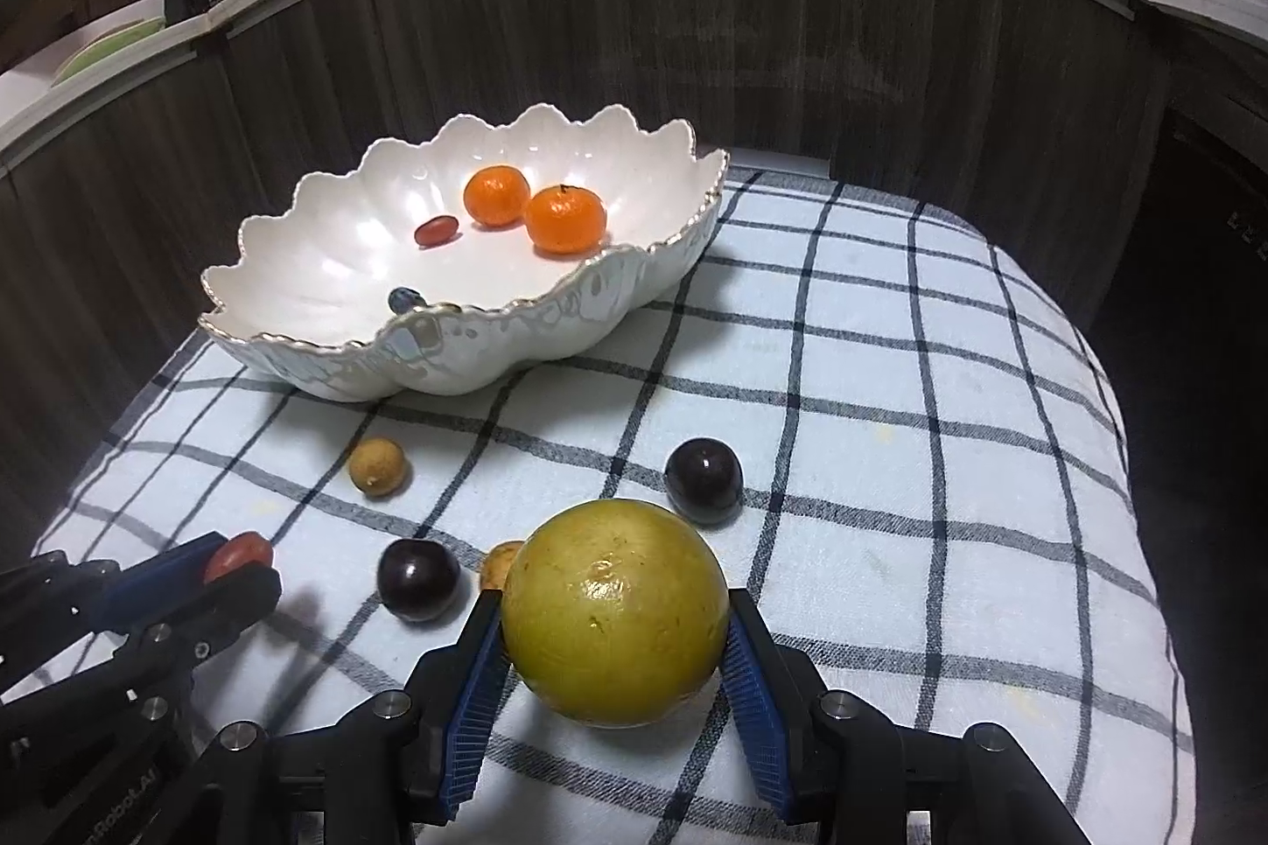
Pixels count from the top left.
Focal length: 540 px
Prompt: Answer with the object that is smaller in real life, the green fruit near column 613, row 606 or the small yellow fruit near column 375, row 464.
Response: The small yellow fruit.

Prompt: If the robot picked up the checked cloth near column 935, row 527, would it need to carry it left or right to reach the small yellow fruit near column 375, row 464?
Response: Left.

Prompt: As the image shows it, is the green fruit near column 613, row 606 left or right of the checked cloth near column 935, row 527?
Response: Left.

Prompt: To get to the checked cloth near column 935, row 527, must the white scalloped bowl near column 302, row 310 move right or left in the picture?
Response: Right.

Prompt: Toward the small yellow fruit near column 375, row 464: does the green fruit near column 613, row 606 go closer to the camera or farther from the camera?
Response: Farther.

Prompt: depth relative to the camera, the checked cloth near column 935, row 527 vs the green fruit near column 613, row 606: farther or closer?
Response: Farther.

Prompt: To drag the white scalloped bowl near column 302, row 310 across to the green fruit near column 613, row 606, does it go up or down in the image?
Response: Down.

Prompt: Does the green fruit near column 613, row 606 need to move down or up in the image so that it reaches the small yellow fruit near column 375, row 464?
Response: Up.

